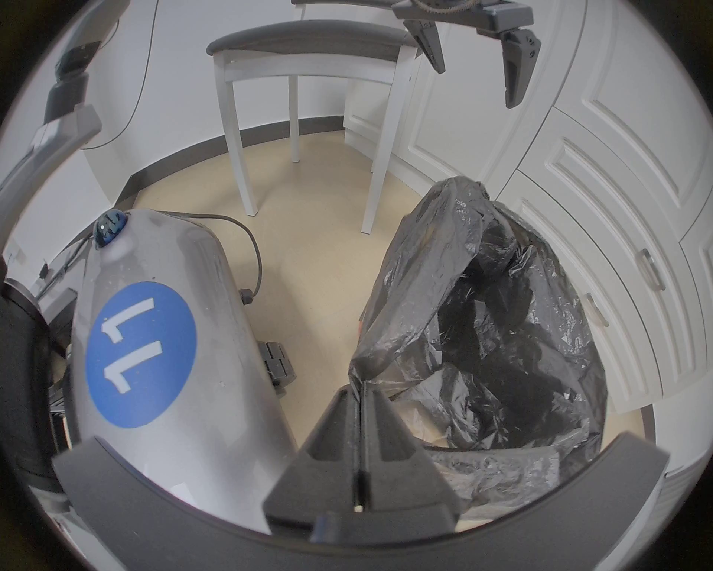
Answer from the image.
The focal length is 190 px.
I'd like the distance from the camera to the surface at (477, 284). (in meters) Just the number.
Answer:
0.222
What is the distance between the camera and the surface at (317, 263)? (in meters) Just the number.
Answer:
0.435
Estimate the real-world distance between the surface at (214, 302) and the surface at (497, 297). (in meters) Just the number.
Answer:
0.279
